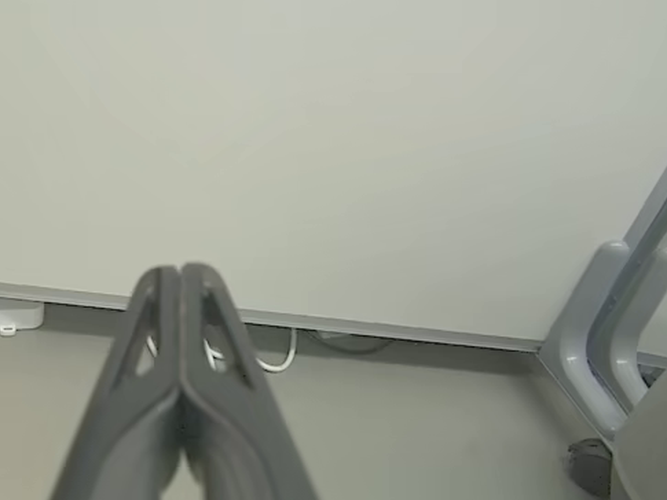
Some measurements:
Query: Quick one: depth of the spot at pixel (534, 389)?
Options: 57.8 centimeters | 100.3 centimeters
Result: 100.3 centimeters
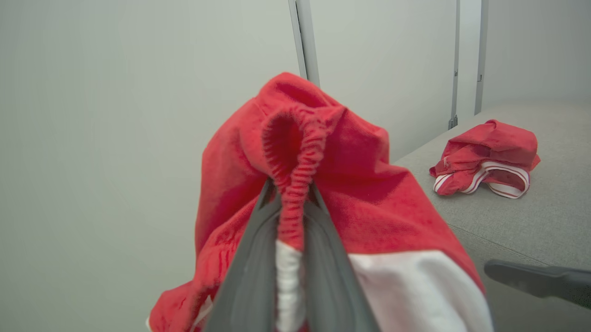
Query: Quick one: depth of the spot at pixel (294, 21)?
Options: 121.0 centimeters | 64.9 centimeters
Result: 64.9 centimeters
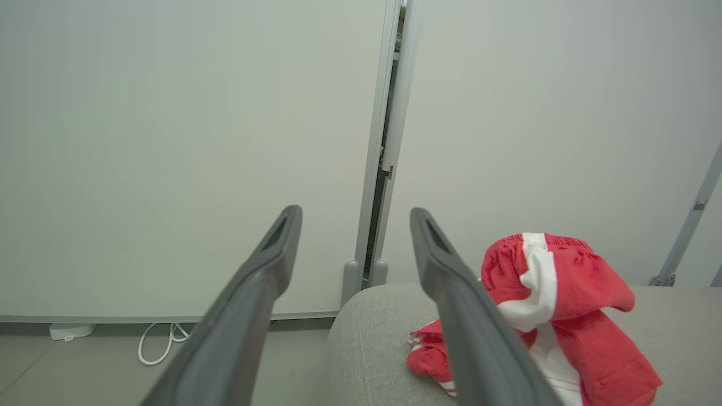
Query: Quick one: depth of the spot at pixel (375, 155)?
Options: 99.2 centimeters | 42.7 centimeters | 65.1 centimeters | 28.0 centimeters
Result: 65.1 centimeters
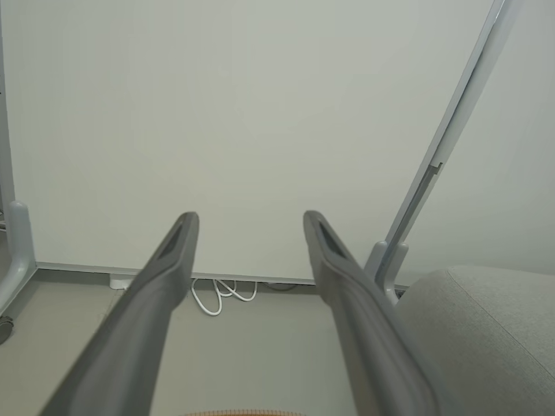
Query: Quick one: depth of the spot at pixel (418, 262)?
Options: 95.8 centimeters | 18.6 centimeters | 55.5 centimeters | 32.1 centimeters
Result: 95.8 centimeters
